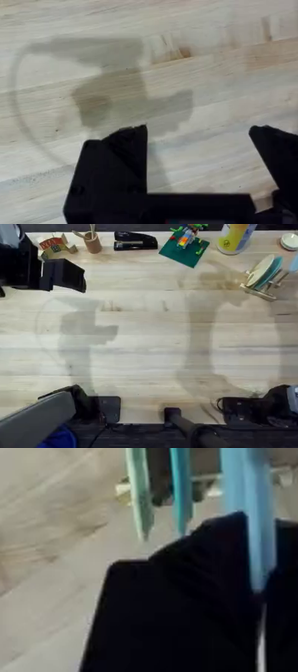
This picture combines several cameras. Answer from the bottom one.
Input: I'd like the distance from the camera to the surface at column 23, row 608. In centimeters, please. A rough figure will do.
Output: 45 cm
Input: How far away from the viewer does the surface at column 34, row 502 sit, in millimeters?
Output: 423 mm
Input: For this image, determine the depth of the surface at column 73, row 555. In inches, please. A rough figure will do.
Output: 17 in
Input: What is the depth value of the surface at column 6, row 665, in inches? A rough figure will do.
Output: 18 in
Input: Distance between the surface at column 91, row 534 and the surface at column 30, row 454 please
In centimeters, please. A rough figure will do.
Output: 7 cm
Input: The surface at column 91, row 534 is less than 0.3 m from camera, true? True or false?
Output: False
